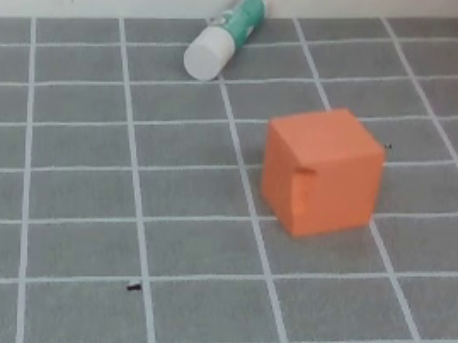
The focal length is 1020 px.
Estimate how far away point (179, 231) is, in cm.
43.3
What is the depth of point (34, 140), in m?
0.48
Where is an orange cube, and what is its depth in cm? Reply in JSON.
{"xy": [324, 171], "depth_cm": 41.0}
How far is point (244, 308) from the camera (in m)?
0.40
